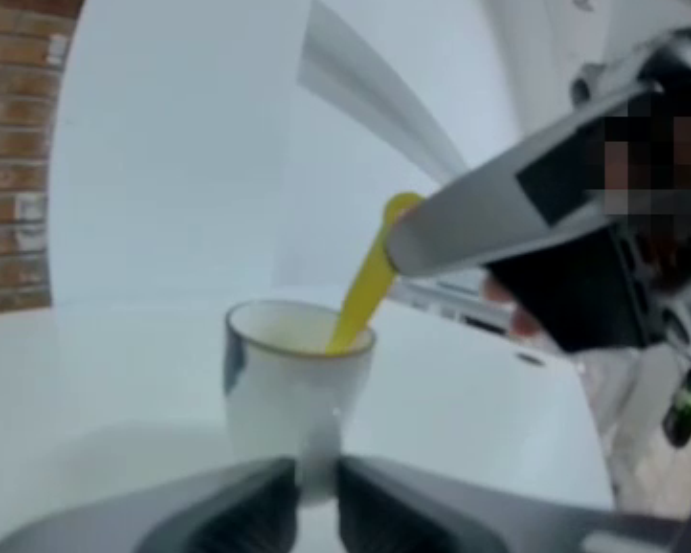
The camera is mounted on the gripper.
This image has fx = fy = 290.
1. Along the viewing direction, how far away is the spot at (305,213)? Round it.
90 cm.
2. How far off is the spot at (157,148) from whoever took this picture? Round it.
37 cm.
3. What's the camera's distance to the spot at (222,163)? Round it.
46 cm.
